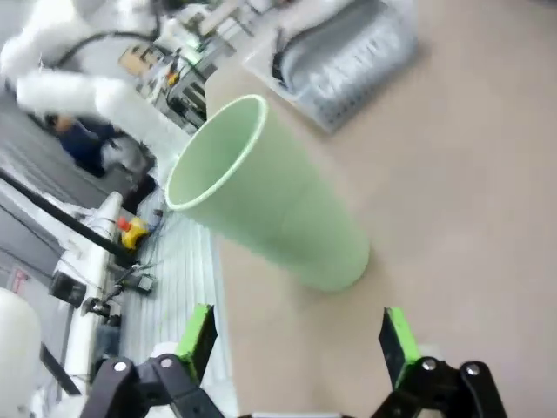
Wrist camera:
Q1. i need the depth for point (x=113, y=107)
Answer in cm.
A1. 69.1 centimeters

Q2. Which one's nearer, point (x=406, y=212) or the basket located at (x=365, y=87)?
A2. point (x=406, y=212)

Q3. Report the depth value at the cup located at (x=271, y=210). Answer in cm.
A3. 17.8 centimeters

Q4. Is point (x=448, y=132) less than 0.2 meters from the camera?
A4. no

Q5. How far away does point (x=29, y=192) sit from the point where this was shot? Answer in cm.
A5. 46.4 centimeters

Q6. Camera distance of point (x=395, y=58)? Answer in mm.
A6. 350 millimeters

